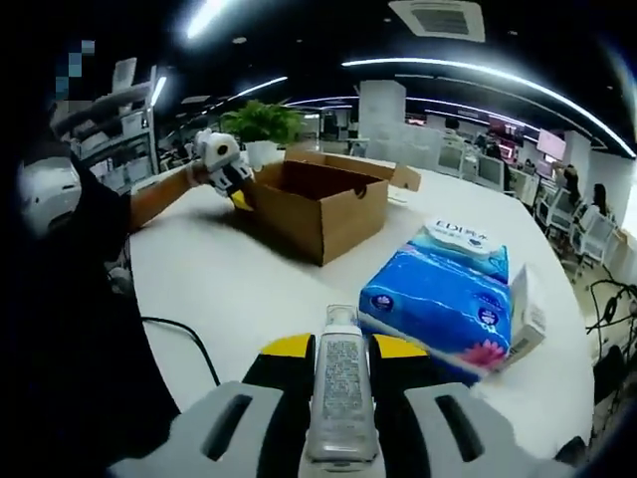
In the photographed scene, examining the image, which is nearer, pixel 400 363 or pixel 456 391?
pixel 456 391

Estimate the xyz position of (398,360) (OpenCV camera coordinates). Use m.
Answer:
(0.029, 0.050, 0.077)

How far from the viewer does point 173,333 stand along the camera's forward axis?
144 mm

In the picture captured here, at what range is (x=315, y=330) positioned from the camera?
158mm

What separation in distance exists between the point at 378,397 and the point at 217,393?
0.059 meters

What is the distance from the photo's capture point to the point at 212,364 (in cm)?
13.2

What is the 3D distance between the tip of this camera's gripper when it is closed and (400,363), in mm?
56

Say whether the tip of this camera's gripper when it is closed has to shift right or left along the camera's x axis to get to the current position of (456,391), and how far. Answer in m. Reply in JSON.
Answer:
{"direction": "right", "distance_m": 0.032}

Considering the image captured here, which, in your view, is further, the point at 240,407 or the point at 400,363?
the point at 400,363

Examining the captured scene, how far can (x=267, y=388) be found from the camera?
2.29 inches

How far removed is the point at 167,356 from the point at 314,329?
0.146 meters

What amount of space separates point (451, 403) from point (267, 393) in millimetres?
63

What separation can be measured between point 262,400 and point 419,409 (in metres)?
0.050

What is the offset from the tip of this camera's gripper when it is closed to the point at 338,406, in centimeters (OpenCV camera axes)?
(-0.9, 0.4, -6.8)

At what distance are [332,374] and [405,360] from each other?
3.2 centimetres

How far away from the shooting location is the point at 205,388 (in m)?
0.117

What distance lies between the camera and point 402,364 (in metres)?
0.074

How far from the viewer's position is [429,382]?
61 millimetres

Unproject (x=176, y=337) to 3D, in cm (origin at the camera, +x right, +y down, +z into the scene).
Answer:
(-14.5, 8.7, 14.2)

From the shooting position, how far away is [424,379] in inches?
2.47

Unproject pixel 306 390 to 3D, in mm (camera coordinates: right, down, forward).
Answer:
(-10, 55, 64)

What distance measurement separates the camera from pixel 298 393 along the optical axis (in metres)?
0.061

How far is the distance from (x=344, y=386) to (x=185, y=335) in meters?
0.161
